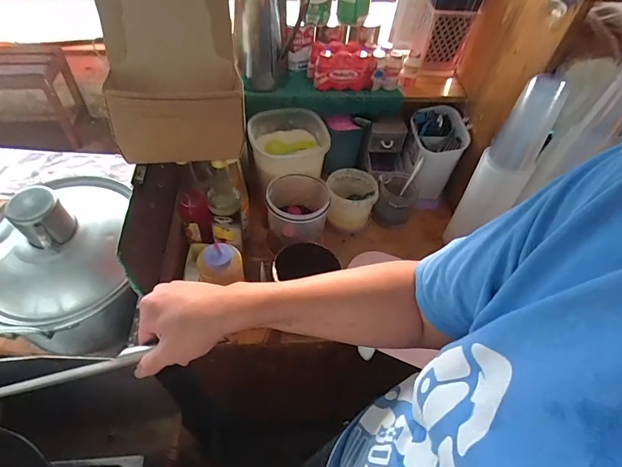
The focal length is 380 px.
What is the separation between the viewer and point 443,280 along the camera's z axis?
362 mm

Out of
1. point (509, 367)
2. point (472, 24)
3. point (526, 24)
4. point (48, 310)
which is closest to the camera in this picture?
point (509, 367)

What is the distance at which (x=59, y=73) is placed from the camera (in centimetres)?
223.5

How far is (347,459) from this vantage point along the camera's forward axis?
0.363 m

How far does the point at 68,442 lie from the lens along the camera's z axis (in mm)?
669

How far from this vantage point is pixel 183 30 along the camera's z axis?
22.61 inches

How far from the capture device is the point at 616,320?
194 millimetres

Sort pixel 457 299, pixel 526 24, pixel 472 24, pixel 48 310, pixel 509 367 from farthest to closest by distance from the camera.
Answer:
pixel 472 24, pixel 526 24, pixel 48 310, pixel 457 299, pixel 509 367

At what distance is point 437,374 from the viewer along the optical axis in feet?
0.959

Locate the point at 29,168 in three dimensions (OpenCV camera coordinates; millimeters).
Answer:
(-802, -184, 1058)

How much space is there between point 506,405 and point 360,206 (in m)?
0.605

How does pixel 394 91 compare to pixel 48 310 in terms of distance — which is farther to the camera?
pixel 394 91

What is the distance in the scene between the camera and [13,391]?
385mm

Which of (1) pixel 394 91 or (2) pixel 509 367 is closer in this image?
(2) pixel 509 367

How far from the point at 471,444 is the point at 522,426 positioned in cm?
3.5

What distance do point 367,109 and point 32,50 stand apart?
7.258ft

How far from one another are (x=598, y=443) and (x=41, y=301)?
0.735m

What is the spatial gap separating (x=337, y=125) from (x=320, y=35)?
202 millimetres

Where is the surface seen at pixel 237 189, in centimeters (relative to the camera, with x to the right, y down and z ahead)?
(-13.8, -8.1, 71.2)

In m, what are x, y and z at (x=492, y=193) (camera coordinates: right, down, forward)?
(0.356, -0.076, 0.769)

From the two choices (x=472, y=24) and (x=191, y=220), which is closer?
(x=191, y=220)

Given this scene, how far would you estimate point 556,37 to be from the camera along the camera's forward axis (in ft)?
2.076

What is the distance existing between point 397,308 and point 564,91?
46.0 cm
